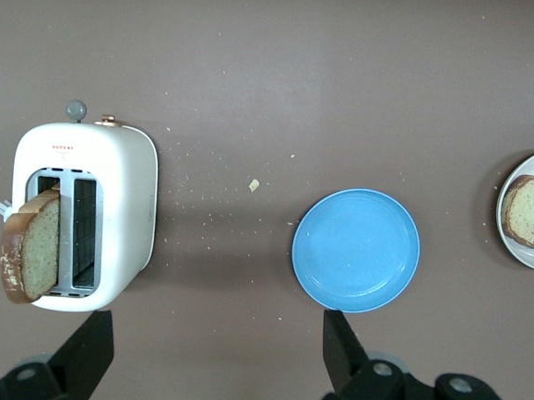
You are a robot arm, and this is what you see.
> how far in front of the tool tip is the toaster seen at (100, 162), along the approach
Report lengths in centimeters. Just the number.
23.7
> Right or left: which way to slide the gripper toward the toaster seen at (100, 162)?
left
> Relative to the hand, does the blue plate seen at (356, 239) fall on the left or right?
right
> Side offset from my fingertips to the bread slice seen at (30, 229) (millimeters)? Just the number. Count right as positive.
-197
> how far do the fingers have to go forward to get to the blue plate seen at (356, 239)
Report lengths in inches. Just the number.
15.6
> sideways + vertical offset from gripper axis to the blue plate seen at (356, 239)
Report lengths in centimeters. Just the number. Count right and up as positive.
[19.1, -6.2]
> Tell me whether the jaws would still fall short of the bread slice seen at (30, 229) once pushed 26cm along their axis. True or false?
false
